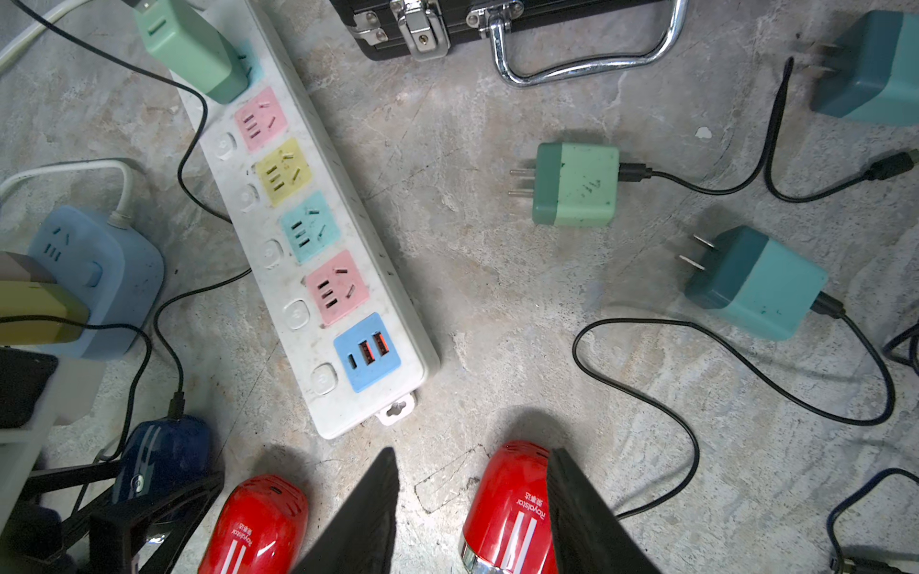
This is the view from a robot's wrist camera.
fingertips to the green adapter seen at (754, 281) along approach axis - 9 cm
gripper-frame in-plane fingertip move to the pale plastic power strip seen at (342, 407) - left 7 cm, down 6 cm
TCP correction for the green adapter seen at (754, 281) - right 14 cm, up 2 cm
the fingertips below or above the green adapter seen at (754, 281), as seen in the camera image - below
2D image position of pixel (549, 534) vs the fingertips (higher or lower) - lower
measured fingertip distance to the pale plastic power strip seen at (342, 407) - 12 cm
